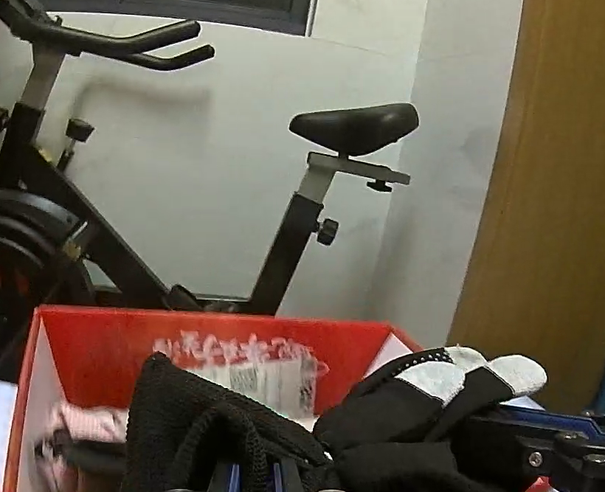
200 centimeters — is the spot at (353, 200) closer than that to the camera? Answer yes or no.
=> Yes.
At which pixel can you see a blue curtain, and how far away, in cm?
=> This image doesn't seem to have a blue curtain in it.
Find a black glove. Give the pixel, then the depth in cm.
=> (382, 429), 19.6 centimeters
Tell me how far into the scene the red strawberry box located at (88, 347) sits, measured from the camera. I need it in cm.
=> 38.4 centimeters from the camera.
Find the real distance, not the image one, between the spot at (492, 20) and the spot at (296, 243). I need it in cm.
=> It's about 57.4 centimeters.
